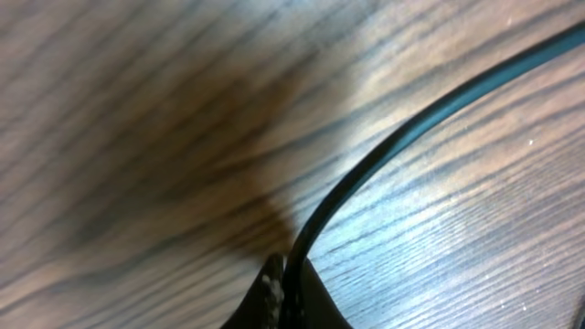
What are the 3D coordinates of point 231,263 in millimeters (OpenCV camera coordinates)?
(-21, 34, 101)

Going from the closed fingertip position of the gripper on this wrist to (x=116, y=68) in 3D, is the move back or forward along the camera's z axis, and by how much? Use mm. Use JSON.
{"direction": "back", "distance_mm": 18}

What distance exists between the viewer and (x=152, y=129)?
0.274 feet

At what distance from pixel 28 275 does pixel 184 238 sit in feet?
0.171

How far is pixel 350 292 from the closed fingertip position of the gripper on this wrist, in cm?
2.9

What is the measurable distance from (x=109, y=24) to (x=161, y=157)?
0.036m

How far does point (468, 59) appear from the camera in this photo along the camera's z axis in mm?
84

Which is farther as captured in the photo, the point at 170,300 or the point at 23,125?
the point at 170,300

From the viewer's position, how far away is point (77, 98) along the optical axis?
0.079 metres

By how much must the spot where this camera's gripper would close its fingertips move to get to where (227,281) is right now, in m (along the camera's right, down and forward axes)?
(-0.022, 0.007, 0.008)

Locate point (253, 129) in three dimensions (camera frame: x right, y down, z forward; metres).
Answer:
(-0.012, -0.010, 0.086)

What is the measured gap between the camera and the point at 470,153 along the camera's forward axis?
94 mm

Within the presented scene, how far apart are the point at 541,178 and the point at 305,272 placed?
8.7 cm

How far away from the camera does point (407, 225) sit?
10.2 centimetres

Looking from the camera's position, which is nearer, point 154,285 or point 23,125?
point 23,125

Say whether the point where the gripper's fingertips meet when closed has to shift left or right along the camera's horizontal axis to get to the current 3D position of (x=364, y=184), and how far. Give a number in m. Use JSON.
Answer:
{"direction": "right", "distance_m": 0.024}

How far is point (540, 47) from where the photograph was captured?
3.34 inches

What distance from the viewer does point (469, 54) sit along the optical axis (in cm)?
8.4

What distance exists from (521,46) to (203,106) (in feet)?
0.303

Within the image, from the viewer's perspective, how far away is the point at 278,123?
86mm

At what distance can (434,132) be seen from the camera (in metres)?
0.091

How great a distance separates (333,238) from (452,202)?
0.042 meters

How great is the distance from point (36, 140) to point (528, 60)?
0.142 metres

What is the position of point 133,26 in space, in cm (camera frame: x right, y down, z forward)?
(-4.0, -3.5, 7.5)
